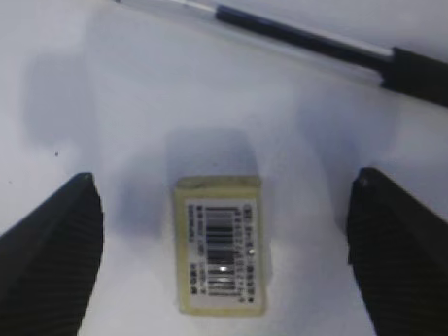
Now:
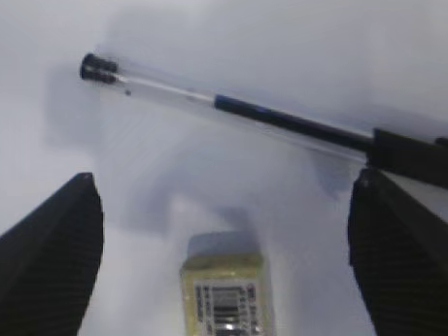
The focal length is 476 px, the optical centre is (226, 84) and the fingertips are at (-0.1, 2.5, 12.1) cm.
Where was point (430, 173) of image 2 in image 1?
out of view
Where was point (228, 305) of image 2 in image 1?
[222, 225]
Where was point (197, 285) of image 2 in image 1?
[190, 204]
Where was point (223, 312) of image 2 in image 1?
[216, 232]
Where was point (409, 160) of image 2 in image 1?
[430, 82]
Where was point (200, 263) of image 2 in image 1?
[194, 183]
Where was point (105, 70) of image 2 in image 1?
out of view
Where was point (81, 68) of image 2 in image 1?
out of view
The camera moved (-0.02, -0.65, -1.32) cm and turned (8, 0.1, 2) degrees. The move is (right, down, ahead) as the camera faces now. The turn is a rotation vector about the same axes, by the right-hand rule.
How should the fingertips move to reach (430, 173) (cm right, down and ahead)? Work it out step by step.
In image 1: out of view, so can't triangulate
Estimated depth ~ 12.4 cm
Right of the camera = (x - centre x) * depth / focal length = (430 - 226) * 12.4 / 476 = 5.3 cm
Down from the camera = (y - centre y) * depth / focal length = (173 - 84) * 12.4 / 476 = 2.3 cm
Offset = (right, down, depth) - fingertips = (5.3, 2.3, 12.4) - (-0.1, 2.5, 12.1) = (5.4, -0.2, 0.3) cm
Between the fingers? no
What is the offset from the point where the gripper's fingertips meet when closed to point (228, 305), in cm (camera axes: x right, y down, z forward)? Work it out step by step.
In image 1: (222, 225)
Lens distortion: small
With the camera's turn undone = (222, 225) rotated by (-8, -0.1, -2) degrees = (227, 301)
Shift in y = 301 - 305 = -4 px, too small to triangulate
Estimated depth ~ 12.5 cm
Right of the camera = (x - centre x) * depth / focal length = (228 - 226) * 12.5 / 476 = 0.1 cm
Down from the camera = (y - centre y) * depth / focal length = (305 - 84) * 12.5 / 476 = 5.8 cm
Offset = (right, down, depth) - fingertips = (0.1, 5.8, 12.5) - (-0.1, 2.5, 12.1) = (0.2, 3.3, 0.4) cm
Between the fingers? no
